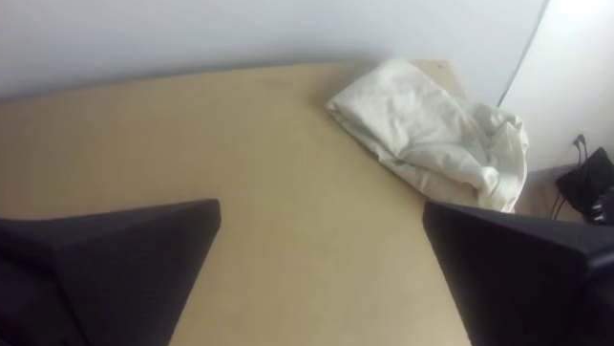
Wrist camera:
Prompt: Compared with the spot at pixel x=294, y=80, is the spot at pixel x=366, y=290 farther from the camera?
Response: no

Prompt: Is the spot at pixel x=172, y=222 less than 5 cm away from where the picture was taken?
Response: no

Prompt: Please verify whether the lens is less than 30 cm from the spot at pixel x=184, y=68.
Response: no

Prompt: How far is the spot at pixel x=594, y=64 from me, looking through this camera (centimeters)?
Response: 68 cm

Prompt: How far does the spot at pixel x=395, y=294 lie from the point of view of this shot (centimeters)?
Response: 34 cm

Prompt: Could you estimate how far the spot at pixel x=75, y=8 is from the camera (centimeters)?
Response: 49 cm

